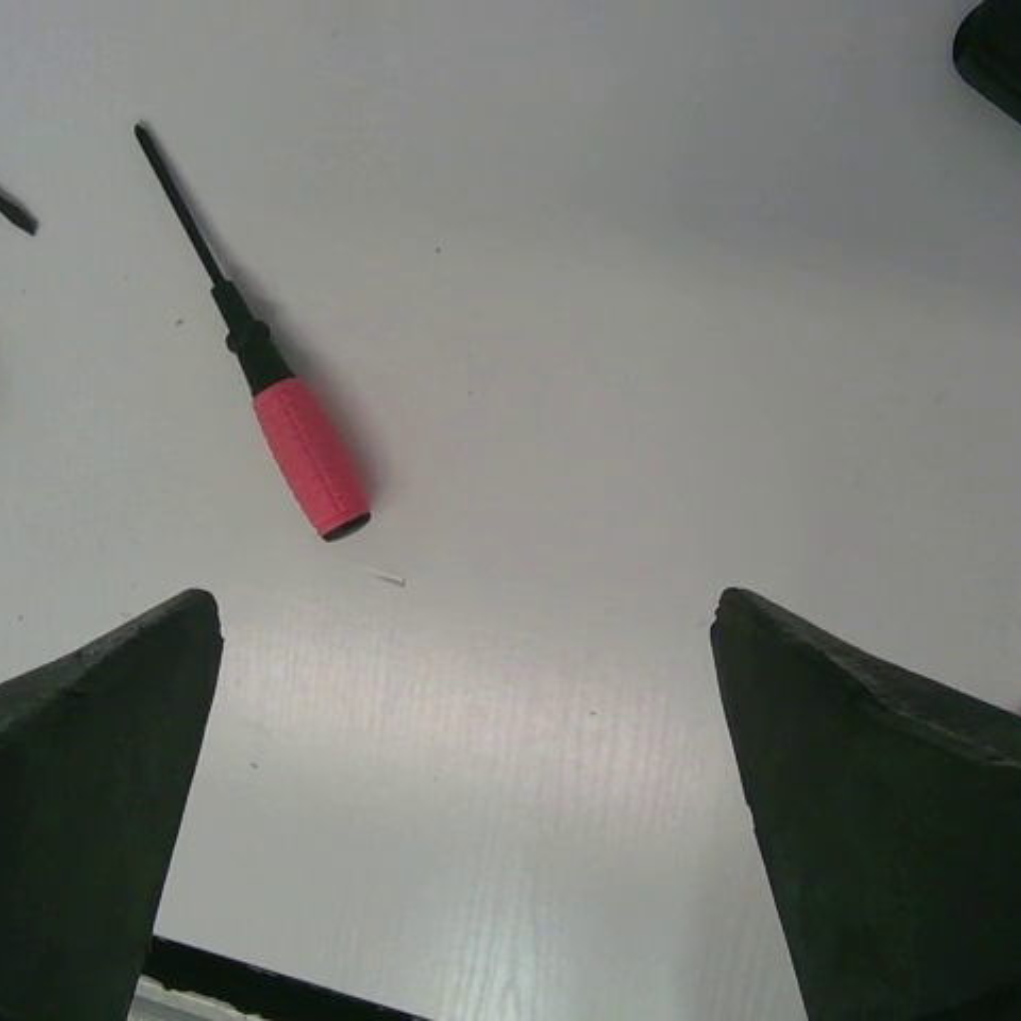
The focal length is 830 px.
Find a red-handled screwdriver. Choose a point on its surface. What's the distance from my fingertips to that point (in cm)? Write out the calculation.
Where the fingertips would meet: pixel (464, 604), depth ≈ 14.9 cm
Red-handled screwdriver: pixel (313, 458), depth ≈ 27.6 cm
Ahead = object depth - fingertip depth = 27.6 - 14.9 = 12.7 cm
Right of the fingertips ≈ -5.2 cm
Down from the fingertips ≈ -3.4 cm
Total distance = √(ahead² + right² + down²) = √(12.7² + (-5.2)² + (-3.4)²) = 14.1 cm
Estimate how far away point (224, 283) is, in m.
0.29
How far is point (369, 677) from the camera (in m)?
0.31
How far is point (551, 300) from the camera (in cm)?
26.7
